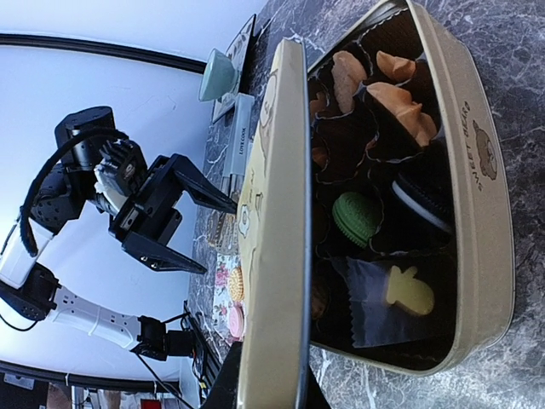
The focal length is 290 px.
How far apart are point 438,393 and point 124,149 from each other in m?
0.268

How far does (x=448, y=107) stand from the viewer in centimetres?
9.2

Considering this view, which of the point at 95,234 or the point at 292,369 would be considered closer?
the point at 292,369

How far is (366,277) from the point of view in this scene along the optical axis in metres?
0.113

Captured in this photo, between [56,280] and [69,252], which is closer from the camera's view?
[56,280]

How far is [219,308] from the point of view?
470 millimetres

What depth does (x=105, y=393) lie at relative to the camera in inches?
30.55

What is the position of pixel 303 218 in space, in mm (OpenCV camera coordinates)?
(10, 4, 76)

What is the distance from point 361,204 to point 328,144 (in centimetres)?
5.1

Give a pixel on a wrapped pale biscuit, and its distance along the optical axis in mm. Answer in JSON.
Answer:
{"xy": [407, 294], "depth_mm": 106}

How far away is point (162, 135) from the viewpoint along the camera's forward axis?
81.2 cm

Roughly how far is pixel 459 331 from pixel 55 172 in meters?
0.402

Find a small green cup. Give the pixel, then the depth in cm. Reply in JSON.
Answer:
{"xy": [217, 75], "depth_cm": 52.8}

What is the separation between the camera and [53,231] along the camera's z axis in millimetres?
315

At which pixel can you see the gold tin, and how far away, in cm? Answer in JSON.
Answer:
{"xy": [481, 213], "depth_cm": 9.0}

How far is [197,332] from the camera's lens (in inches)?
23.79

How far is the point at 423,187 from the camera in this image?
11.0cm

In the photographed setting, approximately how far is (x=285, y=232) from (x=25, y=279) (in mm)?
516

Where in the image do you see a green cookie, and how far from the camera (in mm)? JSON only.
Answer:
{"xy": [356, 217], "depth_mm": 143}

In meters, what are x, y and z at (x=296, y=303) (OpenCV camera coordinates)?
(0.008, 0.023, 0.066)

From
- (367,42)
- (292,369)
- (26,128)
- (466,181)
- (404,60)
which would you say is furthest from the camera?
(26,128)
